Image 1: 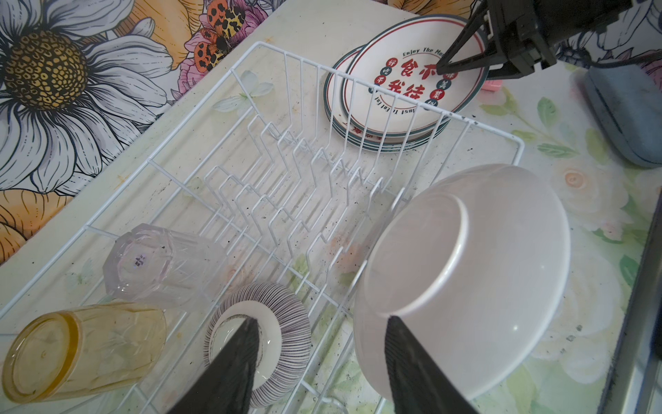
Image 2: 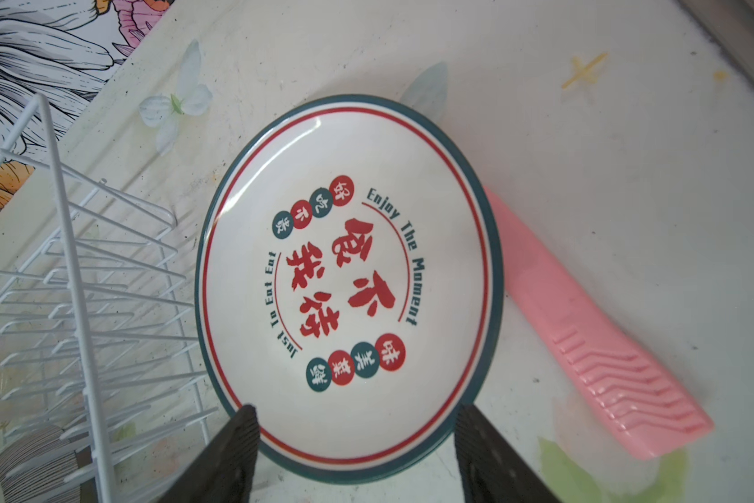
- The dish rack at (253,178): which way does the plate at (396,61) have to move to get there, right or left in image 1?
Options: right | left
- left
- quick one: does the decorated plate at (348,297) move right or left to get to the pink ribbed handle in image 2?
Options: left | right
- right
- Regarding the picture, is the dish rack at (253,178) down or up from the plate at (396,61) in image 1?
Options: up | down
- down
